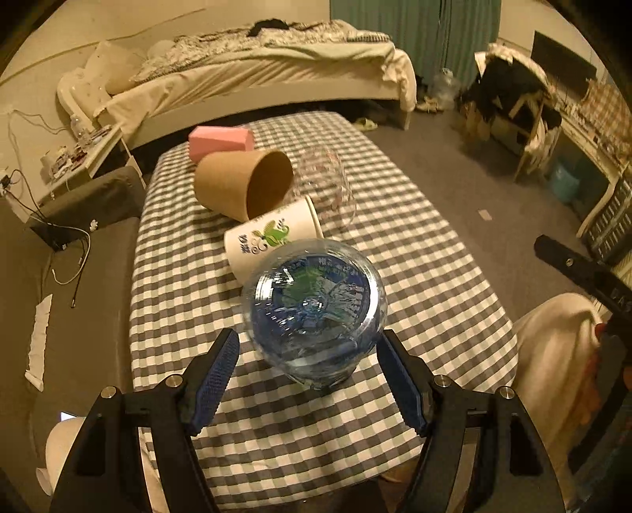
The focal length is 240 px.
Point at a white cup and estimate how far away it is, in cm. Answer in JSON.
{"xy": [251, 241], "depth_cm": 19.3}
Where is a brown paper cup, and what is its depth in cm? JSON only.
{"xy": [242, 186], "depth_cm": 20.7}
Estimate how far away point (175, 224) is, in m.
0.281
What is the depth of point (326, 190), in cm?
30.3
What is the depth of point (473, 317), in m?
0.205
